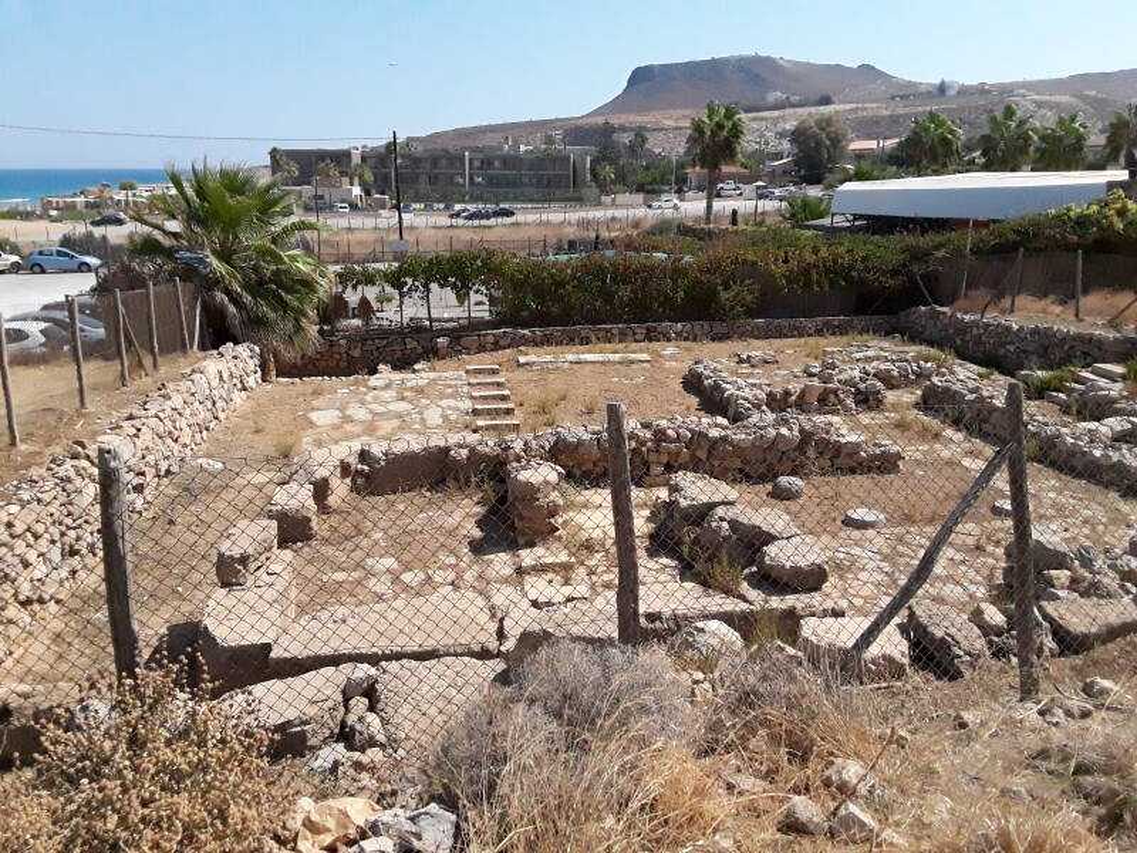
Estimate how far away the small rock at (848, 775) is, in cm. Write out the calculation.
Edges: (821, 781), (876, 781)
True size ≈ 25.0 cm
Size in pixels = 876 − 821 = 55 px
Focal length ≈ 890 px
Distance = focal length × true size / size in pixels = 890 × 25.0 / 55 = 404.5 cm
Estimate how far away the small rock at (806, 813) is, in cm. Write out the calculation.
Edges: (777, 821), (829, 821)
True size ≈ 21.9 cm
Size in pixels = 829 − 777 = 52 px
Distance = focal length × true size / size in pixels = 890 × 21.9 / 52 = 374.8 cm
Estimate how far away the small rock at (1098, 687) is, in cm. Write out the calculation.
Edges: (1082, 684), (1118, 694)
True size ≈ 22.2 cm
Size in pixels = √((1118 − 1082)² + (694 − 684)²) = 37 px
Distance = focal length × true size / size in pixels = 890 × 22.2 / 37 = 534.0 cm
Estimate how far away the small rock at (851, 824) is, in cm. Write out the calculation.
Edges: (830, 824), (878, 824)
True size ≈ 20.2 cm
Size in pixels = 878 − 830 = 48 px
Distance = focal length × true size / size in pixels = 890 × 20.2 / 48 = 374.5 cm
